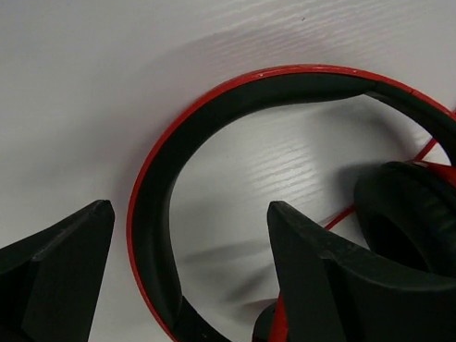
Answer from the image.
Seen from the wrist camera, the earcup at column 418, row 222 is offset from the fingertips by 9.6 cm right.
